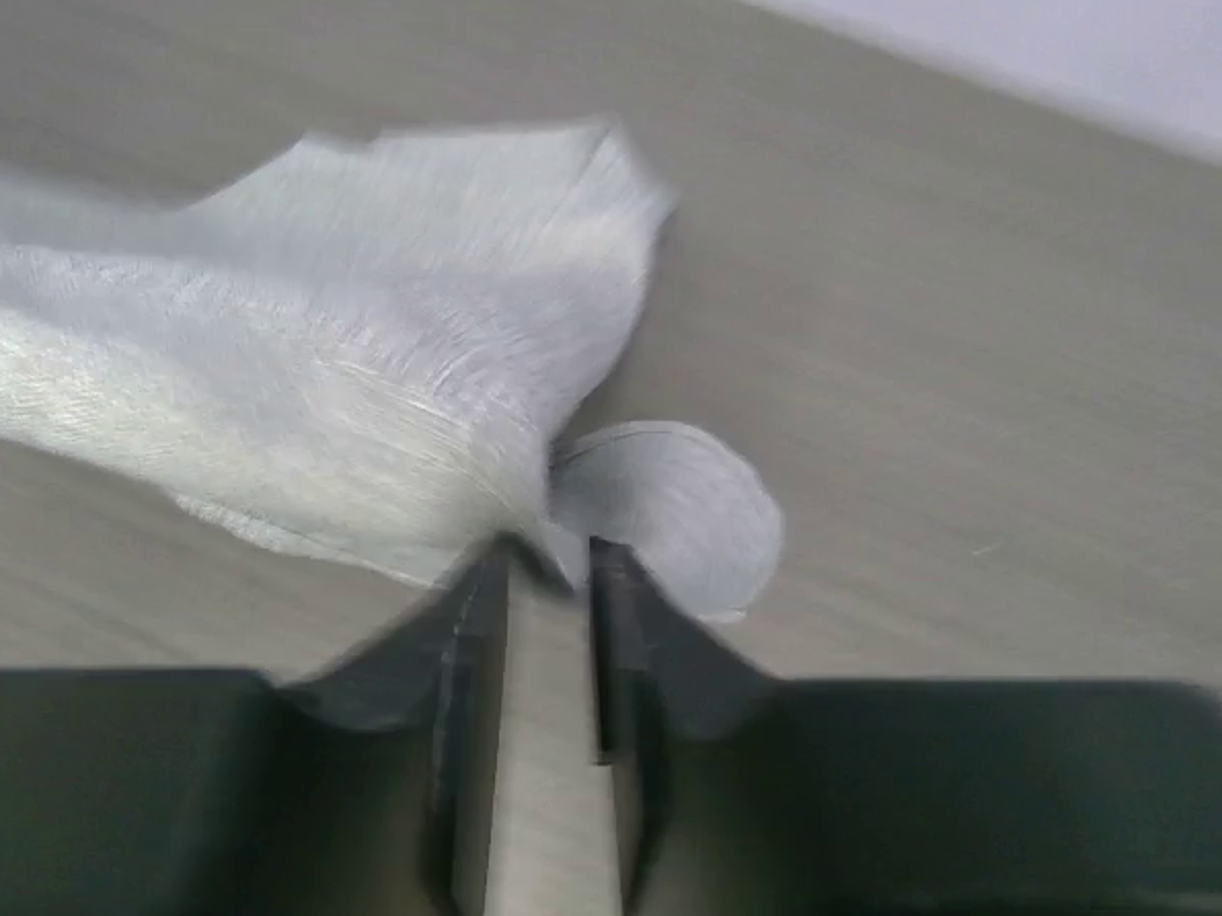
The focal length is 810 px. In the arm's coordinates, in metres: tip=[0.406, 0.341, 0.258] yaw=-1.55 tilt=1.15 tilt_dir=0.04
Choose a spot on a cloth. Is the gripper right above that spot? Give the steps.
Cloth: pixel (471, 249)
Going straight down, the gripper lands at: (578, 641)
Gap right in the picture ≈ -0.059 m
Gap up in the picture ≈ 0.205 m
Picture right, in the arm's axes = (cos(yaw), sin(yaw)) = (cos(-1.55), sin(-1.55)) = (0.021, -1.000)
Picture up, in the arm's axes = (-sin(yaw), cos(yaw)) = (1.000, 0.021)
Move = gap right · picture right + gap up · picture up = -0.059 · (0.021, -1.000) + 0.205 · (1.000, 0.021) = (0.204, 0.063) m
Goal = tip + move = (0.406, 0.341) + (0.204, 0.063) = (0.610, 0.404) m
Distance to move = √(0.204² + 0.063²) = 0.214 m
Lined up (within 0.02 m)? 0.214 ≥ 0.02, so no
